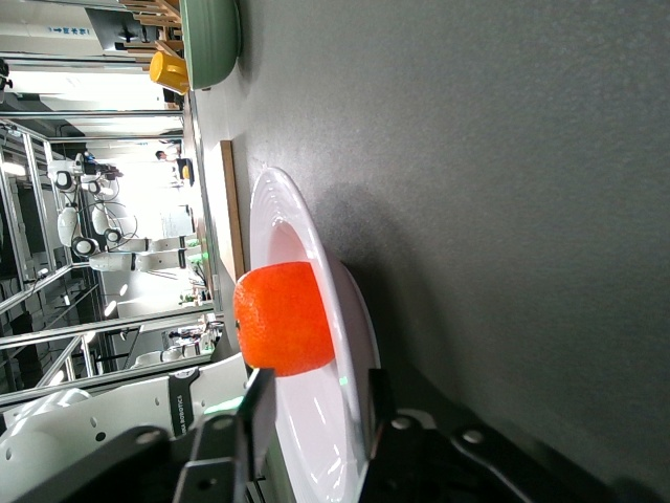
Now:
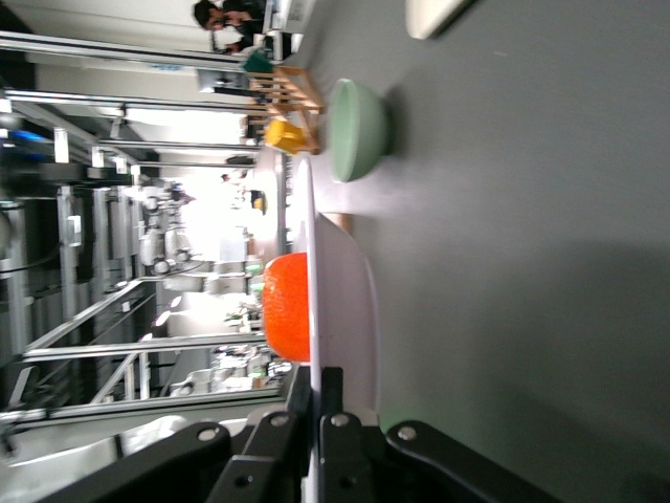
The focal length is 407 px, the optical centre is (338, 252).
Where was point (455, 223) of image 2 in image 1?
[286, 95]
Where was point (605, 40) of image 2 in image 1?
out of view
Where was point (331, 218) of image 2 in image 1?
[218, 151]
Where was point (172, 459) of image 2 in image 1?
on the gripper
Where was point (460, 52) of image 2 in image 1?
out of view
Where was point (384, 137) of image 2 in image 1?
[230, 26]
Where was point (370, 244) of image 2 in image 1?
[244, 165]
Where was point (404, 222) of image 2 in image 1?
[258, 122]
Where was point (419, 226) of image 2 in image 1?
[266, 119]
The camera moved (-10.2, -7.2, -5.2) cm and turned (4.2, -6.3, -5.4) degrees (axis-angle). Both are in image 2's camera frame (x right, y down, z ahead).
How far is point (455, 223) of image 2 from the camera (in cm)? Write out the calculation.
Same point in image 1: (286, 95)
Lens distortion: small
Corrected for the turn = (286, 95) rotated by (-4.2, 6.3, 5.4) degrees = (345, 127)
Disparity in x = 345 − 455 = -110 px
Pixels from centre = 345 − 338 = 7 px
Depth = (focal length × move right − pixels from centre × move ahead) ÷ disparity = (407 × (-10.2) − 7 × (-5.2)) ÷ (-110) = (-4151.4 − (-36.4)) ÷ (-110) = -4115 ÷ (-110) = 37.4 cm
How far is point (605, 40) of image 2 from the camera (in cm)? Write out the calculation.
Same point in image 1: out of view, so can't triangulate
Depth ≈ 21.5 cm
